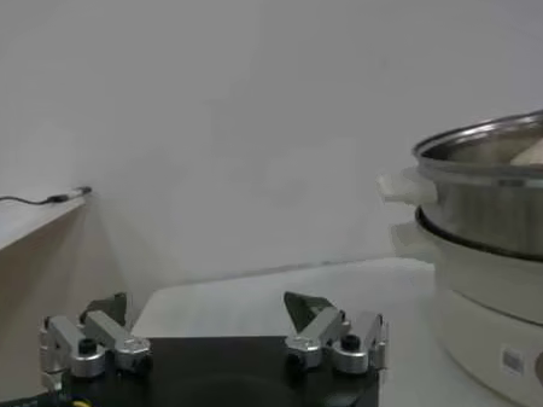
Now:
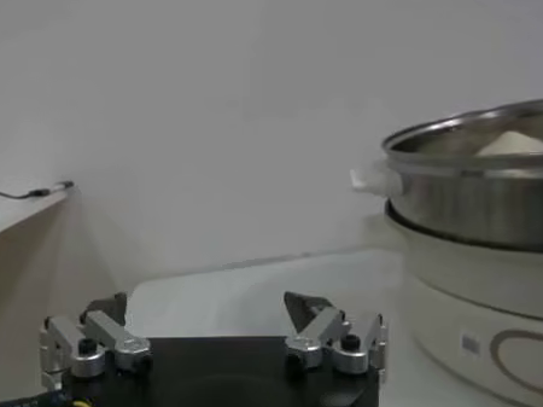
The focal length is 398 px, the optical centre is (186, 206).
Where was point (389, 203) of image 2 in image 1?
[419, 212]
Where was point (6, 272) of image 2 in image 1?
[23, 277]
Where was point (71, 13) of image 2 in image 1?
[90, 19]
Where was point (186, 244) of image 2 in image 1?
[204, 251]
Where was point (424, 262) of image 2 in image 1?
[459, 274]
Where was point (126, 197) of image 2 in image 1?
[143, 203]
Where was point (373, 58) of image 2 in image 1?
[397, 62]
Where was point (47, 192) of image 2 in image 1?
[66, 198]
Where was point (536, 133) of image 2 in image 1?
out of view
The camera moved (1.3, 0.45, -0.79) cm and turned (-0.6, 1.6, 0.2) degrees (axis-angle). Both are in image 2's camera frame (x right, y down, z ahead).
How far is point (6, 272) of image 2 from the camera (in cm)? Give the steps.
Match in image 1: (23, 277)
Lens distortion: small
Corrected for the turn = (23, 277) rotated by (0.6, -1.6, -0.2) degrees = (10, 274)
Disparity in x = 10 − 6 = 4 px, too small to triangulate
Depth by eye ≈ 84.5 cm
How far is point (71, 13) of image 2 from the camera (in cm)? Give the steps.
Match in image 1: (90, 19)
Lens distortion: small
Corrected for the turn = (90, 19) rotated by (0.6, -1.6, -0.2) degrees = (77, 13)
Disparity in x = 77 − 71 = 6 px, too small to triangulate
Depth by eye ≈ 69.6 cm
